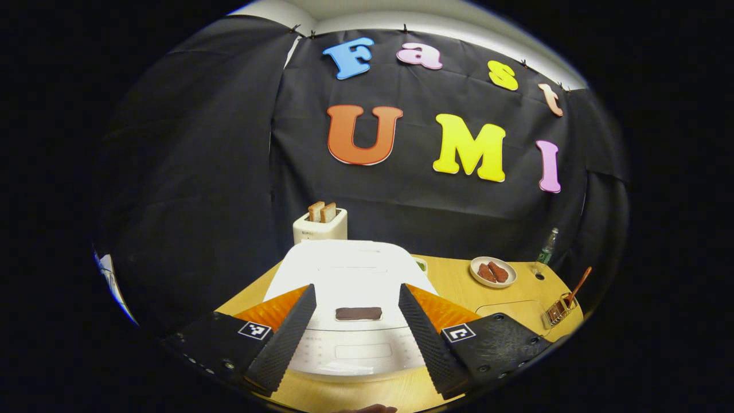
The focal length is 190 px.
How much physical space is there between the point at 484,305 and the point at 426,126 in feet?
2.51

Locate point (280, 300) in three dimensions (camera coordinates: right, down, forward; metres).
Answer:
(-0.064, 0.077, 0.109)

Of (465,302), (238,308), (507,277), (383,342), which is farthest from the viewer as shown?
(507,277)

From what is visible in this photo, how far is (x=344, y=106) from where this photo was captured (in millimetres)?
676

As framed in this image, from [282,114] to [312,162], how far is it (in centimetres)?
32.5

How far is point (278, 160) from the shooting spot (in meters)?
0.75

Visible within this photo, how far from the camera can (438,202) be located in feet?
2.40

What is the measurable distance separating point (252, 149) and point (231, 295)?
31.58 inches

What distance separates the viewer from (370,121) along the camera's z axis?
68.4 centimetres

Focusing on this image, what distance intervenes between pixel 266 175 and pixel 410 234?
725 mm

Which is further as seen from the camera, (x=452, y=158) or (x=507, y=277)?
(x=452, y=158)

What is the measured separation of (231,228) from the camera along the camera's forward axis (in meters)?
0.63

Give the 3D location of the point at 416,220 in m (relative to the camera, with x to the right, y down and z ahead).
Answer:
(0.212, 0.054, 0.762)

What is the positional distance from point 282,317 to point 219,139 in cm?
77.1

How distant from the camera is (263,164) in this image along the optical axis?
71.5 centimetres

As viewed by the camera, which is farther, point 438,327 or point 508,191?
point 508,191

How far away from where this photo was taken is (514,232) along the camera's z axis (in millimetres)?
683

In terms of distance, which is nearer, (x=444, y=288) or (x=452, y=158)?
(x=444, y=288)

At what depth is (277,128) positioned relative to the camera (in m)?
0.70

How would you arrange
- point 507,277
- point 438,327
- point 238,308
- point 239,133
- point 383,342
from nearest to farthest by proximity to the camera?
point 438,327, point 383,342, point 238,308, point 507,277, point 239,133

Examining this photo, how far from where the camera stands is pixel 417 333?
0.297ft

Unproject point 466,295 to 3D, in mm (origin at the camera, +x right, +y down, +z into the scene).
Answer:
(294, 287, 427)

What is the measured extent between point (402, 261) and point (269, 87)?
37.95 inches
